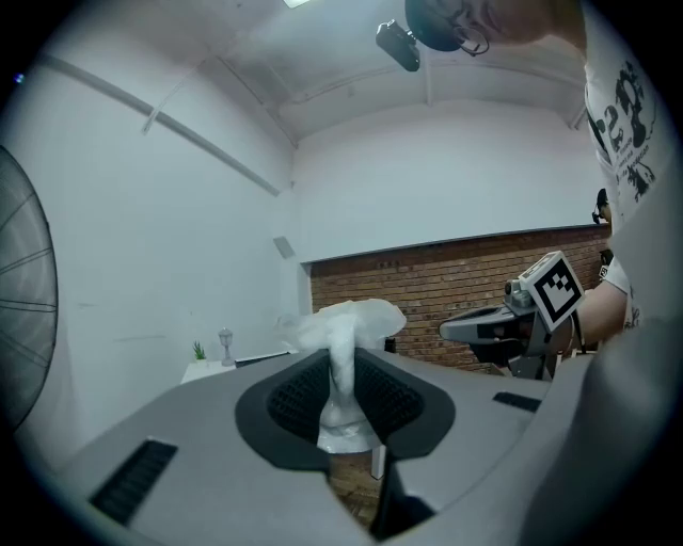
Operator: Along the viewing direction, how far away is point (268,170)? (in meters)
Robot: About 1.47 m
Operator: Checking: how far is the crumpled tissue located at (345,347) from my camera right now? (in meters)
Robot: About 0.10 m
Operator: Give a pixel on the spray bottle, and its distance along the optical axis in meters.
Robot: Not visible
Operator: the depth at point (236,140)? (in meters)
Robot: About 1.06 m
